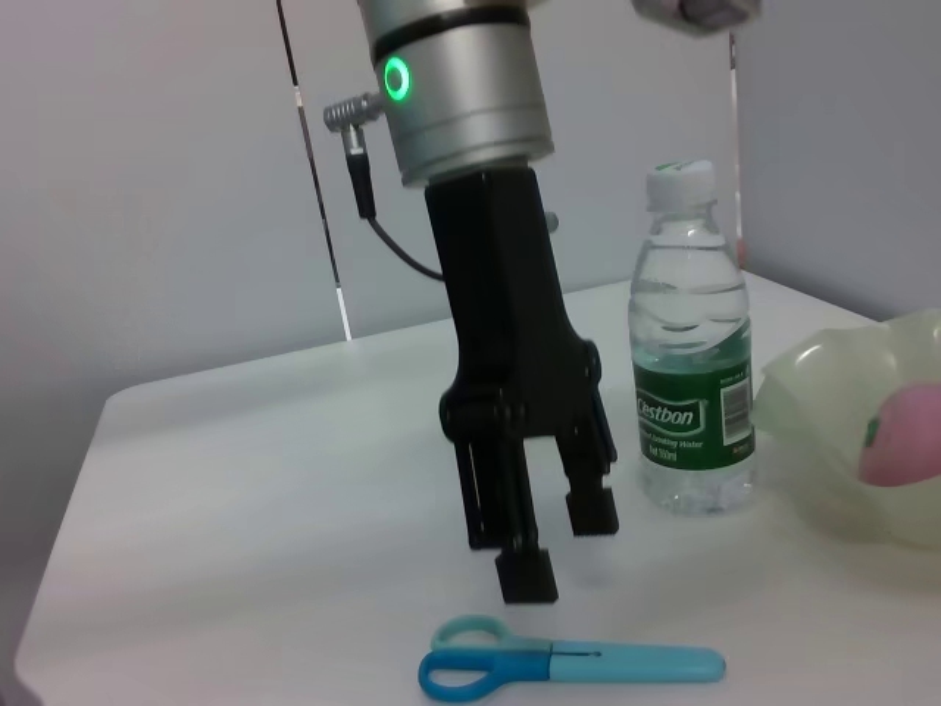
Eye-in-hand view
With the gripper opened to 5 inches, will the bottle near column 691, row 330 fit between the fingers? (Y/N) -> Y
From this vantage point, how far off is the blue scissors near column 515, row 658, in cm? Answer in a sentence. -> Seen from the camera, the blue scissors near column 515, row 658 lies at a depth of 37.4 centimeters.
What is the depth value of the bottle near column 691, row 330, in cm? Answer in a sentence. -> The bottle near column 691, row 330 appears at a camera distance of 43.1 centimeters.
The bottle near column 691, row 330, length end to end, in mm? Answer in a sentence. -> The overall length of the bottle near column 691, row 330 works out to 179 millimeters.
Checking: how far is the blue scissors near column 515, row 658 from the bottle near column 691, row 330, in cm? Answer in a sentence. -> The vector from the blue scissors near column 515, row 658 to the bottle near column 691, row 330 has a length of 17.4 centimeters.
